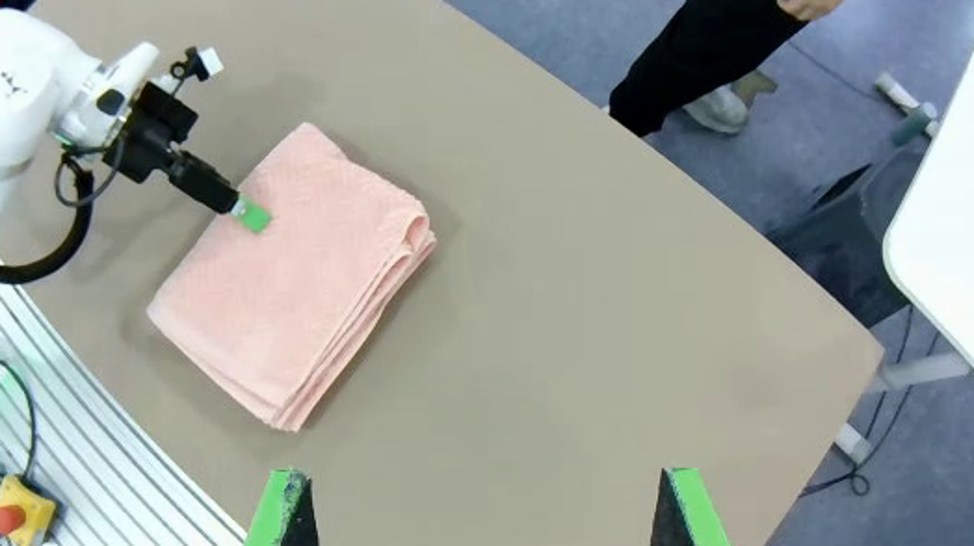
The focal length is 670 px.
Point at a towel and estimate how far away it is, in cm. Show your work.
Pixel: (270, 309)
Opposite edges: (214, 379), (367, 172)
Apparent size = √((367 − 214)² + (379 − 172)²) = 257 px
Actual size ≈ 25.3 cm
Depth = focal length × actual size / apparent size = 670 × 25.3 / 257 = 66.0 cm
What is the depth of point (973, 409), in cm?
148.5
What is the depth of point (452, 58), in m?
0.744
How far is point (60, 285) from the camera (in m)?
0.706
